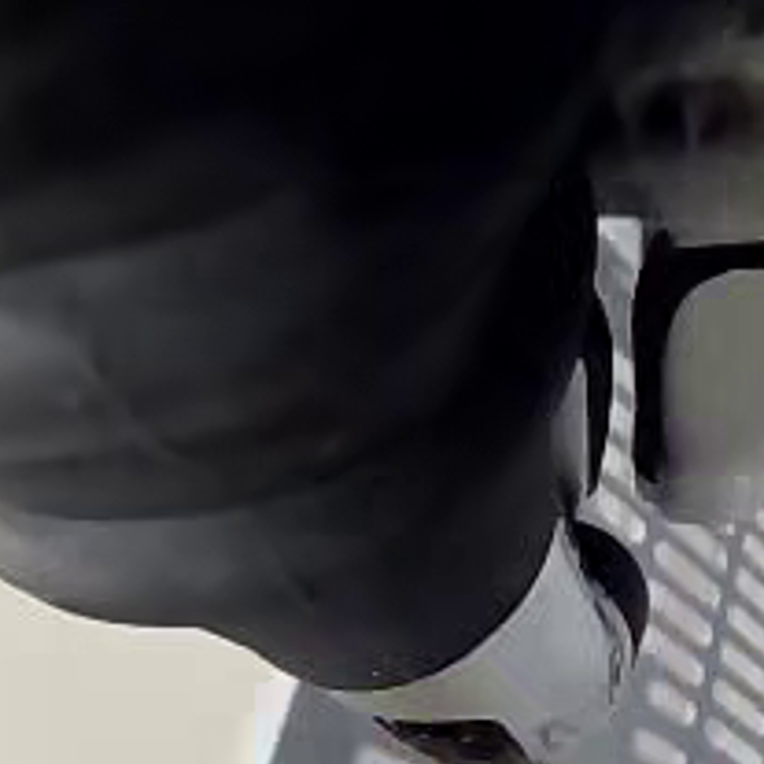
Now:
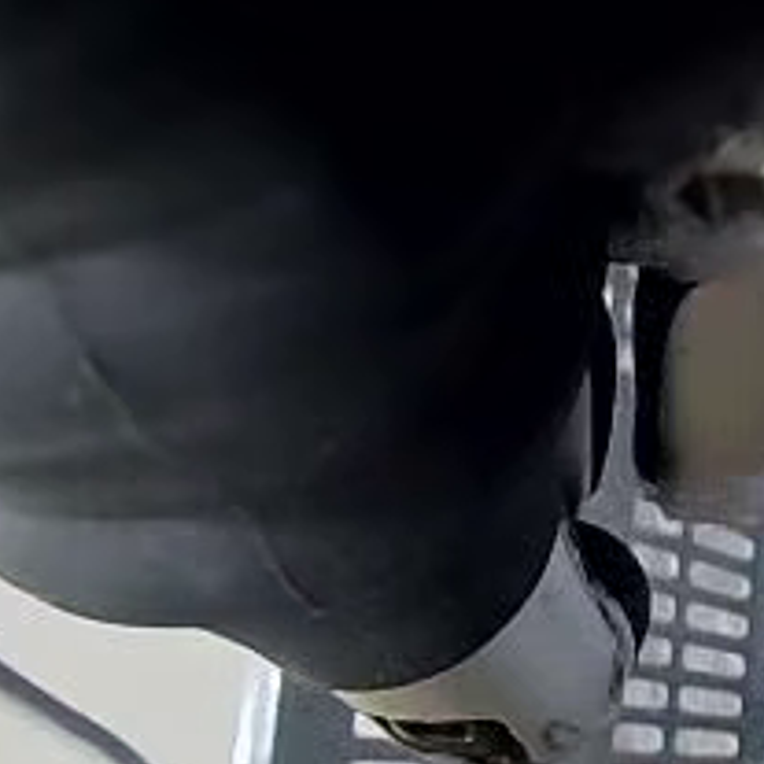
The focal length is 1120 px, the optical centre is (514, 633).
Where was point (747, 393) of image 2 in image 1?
on the gripper
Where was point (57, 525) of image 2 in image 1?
on the gripper
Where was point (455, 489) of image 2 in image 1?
on the gripper
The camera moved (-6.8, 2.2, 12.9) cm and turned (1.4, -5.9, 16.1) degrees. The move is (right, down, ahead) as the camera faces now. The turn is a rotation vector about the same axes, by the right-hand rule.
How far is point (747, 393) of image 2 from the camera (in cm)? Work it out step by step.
In image 1: it moves with the camera, so can't triangulate
Estimated depth ~ 9.1 cm
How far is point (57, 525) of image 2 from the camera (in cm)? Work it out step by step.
In image 1: it moves with the camera, so can't triangulate
Estimated depth ~ 7.5 cm
